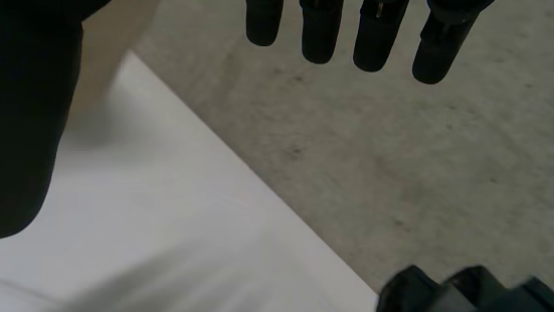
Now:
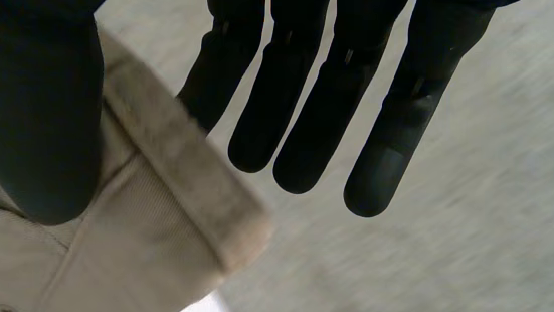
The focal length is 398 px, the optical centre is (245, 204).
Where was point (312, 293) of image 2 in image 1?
[378, 182]
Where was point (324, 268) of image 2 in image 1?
[384, 156]
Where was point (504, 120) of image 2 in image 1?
out of view
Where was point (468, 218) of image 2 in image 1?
[518, 69]
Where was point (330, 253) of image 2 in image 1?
[387, 140]
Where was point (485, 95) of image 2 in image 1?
out of view
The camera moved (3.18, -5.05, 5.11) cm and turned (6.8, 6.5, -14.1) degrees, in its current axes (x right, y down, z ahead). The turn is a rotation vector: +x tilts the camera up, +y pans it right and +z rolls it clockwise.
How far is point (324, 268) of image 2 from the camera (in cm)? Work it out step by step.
Same point in image 1: (384, 156)
Lens distortion: small
With the camera's turn undone = (384, 156) rotated by (-6.8, -6.5, 14.1) degrees = (337, 232)
Shift in y = 232 - 268 = -36 px
Pixels from centre = 232 - 204 = 28 px
Depth = (focal length × move down - pixels from centre × move ahead) / shift = (398 × (-5.05) - 28 × 5.11) / (-36) = (-2009.9 - 143.08) / (-36) = -2152.98 / (-36) = 59.8 cm
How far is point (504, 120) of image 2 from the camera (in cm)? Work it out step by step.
Same point in image 1: out of view, so can't triangulate
Estimated depth ≈ 53.9 cm
